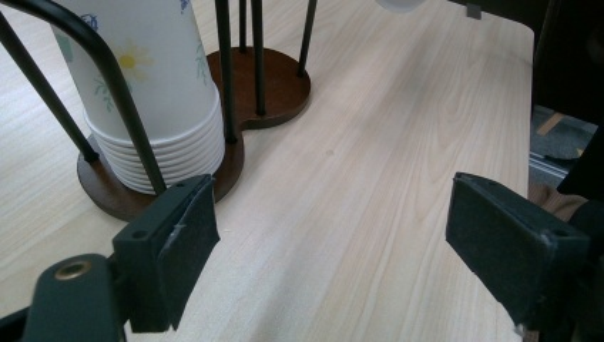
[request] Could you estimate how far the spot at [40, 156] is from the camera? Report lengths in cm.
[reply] 21.1 centimeters
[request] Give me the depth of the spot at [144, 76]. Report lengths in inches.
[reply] 5.2 inches
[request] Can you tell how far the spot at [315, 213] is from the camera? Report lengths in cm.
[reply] 20.6 centimeters
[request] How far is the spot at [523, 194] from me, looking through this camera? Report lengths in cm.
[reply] 23.7 centimeters
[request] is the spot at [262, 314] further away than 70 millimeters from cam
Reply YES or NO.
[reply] YES
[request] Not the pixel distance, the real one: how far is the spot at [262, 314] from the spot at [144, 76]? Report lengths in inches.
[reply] 5.1 inches
